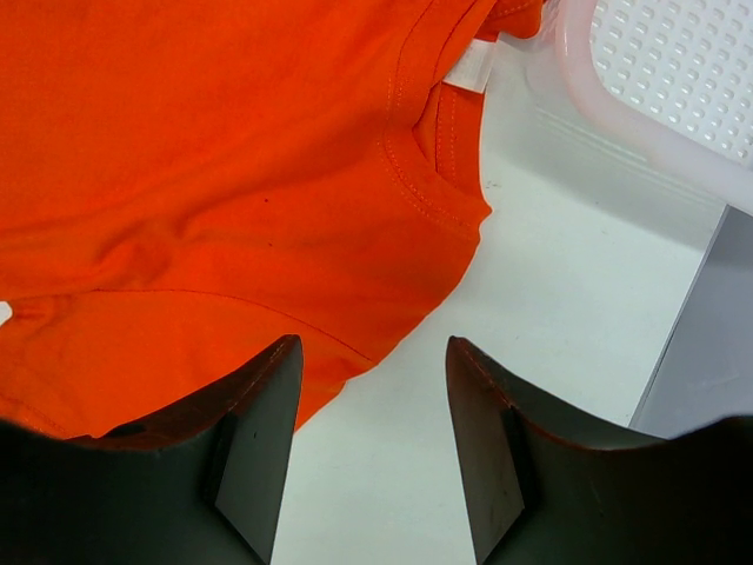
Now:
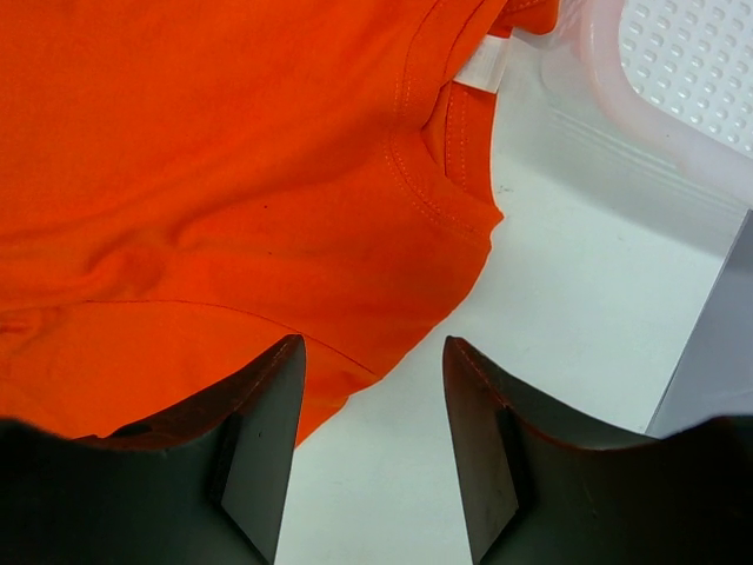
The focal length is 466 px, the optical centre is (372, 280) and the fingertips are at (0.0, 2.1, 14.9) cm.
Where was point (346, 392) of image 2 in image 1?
[343, 377]
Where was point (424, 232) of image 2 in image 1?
[416, 225]
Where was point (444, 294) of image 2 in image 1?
[435, 285]
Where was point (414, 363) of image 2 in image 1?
[408, 350]
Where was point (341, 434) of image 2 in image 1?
[339, 419]
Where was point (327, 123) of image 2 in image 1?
[324, 121]
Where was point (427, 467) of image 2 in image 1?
[423, 454]
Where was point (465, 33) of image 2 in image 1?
[453, 37]
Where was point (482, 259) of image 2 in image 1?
[472, 251]
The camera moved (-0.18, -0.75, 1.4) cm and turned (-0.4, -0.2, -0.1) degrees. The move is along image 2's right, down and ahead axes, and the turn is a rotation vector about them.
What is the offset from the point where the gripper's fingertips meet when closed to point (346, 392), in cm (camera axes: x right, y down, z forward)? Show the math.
Same point in image 1: (343, 377)
Lens distortion: small
With the camera's turn undone = (343, 377) rotated by (0.4, 0.2, 0.1) degrees = (345, 374)
Shift in y = 374 − 392 = -18 px
Pixels from centre = 374 − 280 = 94 px
Depth = (focal length × move down − pixels from centre × move ahead) ÷ shift = (466 × (-0.75) − 94 × 1.4) ÷ (-18) = (-349.5 − 131.6) ÷ (-18) = -481.1 ÷ (-18) = 26.7 cm
Right of the camera = (x − centre x) × depth ÷ focal length = (346 − 372) × 26.7 ÷ 466 = -1.5 cm
Down from the camera = (y − centre y) × depth ÷ focal length = (392 − 280) × 26.7 ÷ 466 = 6.4 cm
Offset = (right, down, depth) − fingertips = (-1.5, 6.4, 26.7) − (0.0, 2.1, 14.9) = (-1.5, 4.3, 11.8) cm
Would closing now pinch that exact spot? no
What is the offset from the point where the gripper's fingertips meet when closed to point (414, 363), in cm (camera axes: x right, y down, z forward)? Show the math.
Same point in image 1: (408, 350)
Lens distortion: small
With the camera's turn undone = (408, 350) rotated by (0.4, 0.2, 0.1) degrees = (409, 347)
Shift in y = 347 − 363 = -16 px
Pixels from centre = 347 − 280 = 67 px
Depth = (focal length × move down − pixels from centre × move ahead) ÷ shift = (466 × (-0.75) − 67 × 1.4) ÷ (-16) = (-349.5 − 93.8) ÷ (-16) = -443.3 ÷ (-16) = 27.7 cm
Right of the camera = (x − centre x) × depth ÷ focal length = (414 − 372) × 27.7 ÷ 466 = 2.5 cm
Down from the camera = (y − centre y) × depth ÷ focal length = (363 − 280) × 27.7 ÷ 466 = 4.9 cm
Offset = (right, down, depth) − fingertips = (2.5, 4.9, 27.7) − (0.0, 2.1, 14.9) = (2.5, 2.8, 12.8) cm
Would closing now pinch that exact spot? no
